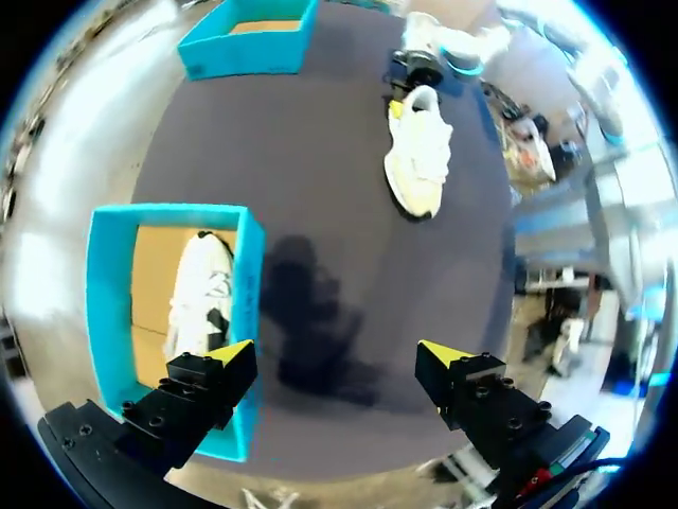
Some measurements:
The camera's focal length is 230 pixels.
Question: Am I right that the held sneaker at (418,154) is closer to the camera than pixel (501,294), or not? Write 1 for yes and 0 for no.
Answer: 1

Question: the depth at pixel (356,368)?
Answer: Around 39 cm

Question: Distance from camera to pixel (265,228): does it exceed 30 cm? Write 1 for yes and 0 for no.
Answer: 1

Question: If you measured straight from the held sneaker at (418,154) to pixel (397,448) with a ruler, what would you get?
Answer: Around 66 cm

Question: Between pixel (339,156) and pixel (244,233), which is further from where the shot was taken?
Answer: Pixel (339,156)

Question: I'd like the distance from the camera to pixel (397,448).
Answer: Around 40 cm

